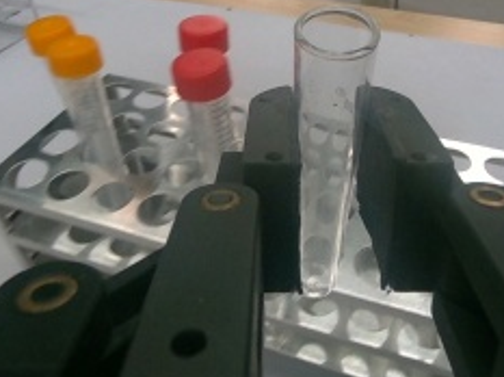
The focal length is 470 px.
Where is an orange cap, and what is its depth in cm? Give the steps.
Pixel: (72, 53)
Edges: (50, 64), (98, 50)
Apparent size = √((98 - 50)² + (64 - 50)²) = 50 px
Physical size ≈ 1.9 cm
Distance = focal length × physical size / apparent size = 470 × 1.9 / 50 = 17.9 cm
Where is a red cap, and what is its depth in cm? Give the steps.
Pixel: (200, 63)
Edges: (174, 74), (228, 74)
Apparent size = 228 - 174 = 54 px
Physical size ≈ 1.9 cm
Distance = focal length × physical size / apparent size = 470 × 1.9 / 54 = 16.5 cm
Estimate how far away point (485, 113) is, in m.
0.374
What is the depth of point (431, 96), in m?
0.391
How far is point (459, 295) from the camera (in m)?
0.077
